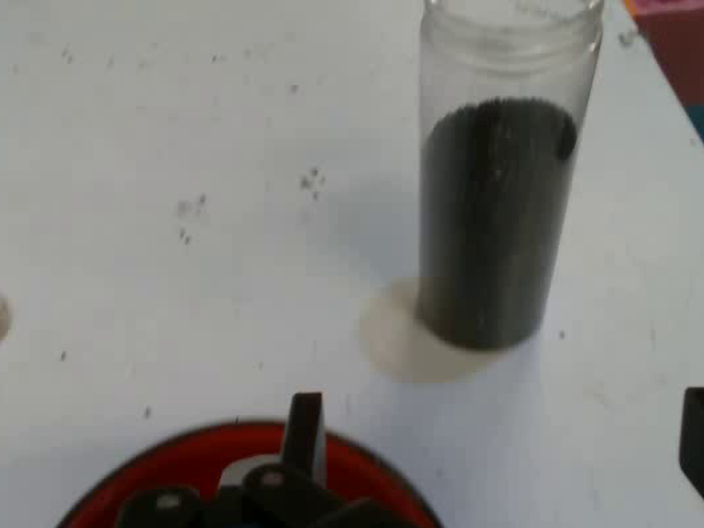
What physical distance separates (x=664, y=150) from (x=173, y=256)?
294 mm

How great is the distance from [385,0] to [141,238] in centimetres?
27.4

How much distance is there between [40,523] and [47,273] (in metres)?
0.151

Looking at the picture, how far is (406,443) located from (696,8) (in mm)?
846

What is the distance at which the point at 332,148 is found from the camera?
0.506 metres

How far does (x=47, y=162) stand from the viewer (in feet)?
1.693

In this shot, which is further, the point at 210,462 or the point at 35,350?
the point at 35,350

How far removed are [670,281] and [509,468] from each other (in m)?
0.139

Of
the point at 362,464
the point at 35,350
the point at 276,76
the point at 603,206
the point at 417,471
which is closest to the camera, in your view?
the point at 362,464

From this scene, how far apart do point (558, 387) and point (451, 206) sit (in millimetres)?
112

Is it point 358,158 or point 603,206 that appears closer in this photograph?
point 603,206

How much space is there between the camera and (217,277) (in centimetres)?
44.3

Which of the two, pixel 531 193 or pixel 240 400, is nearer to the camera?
pixel 531 193

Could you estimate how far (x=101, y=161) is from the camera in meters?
0.513

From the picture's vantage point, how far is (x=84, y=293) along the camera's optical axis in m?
0.442

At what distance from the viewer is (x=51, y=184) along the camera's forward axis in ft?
1.649

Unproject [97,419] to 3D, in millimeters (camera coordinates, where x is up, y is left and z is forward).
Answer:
(-75, 123, 389)

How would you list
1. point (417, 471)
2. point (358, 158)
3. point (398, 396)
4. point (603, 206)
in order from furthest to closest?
1. point (358, 158)
2. point (603, 206)
3. point (398, 396)
4. point (417, 471)

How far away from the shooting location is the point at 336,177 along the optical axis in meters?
0.489

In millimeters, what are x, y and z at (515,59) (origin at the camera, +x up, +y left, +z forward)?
(68, -54, 269)

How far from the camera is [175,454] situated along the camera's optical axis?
0.308m

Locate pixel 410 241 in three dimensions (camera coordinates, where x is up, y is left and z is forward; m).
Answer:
(0.013, -0.033, 0.450)

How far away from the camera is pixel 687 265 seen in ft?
1.392
